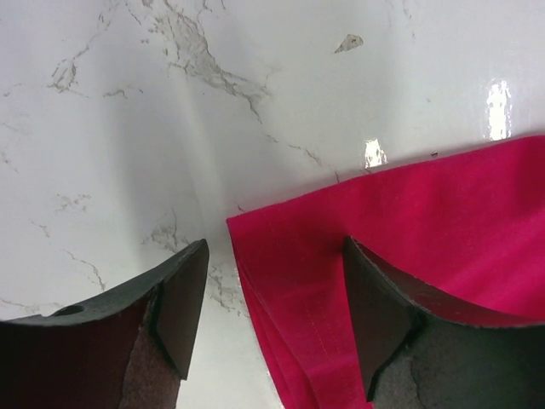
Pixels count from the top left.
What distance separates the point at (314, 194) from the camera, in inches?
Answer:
5.8 inches
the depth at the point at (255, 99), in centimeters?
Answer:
13.6 centimeters
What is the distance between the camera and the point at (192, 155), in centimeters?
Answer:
14.0 centimeters
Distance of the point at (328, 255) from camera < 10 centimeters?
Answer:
no
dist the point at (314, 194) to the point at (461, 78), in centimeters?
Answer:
8.0 centimeters
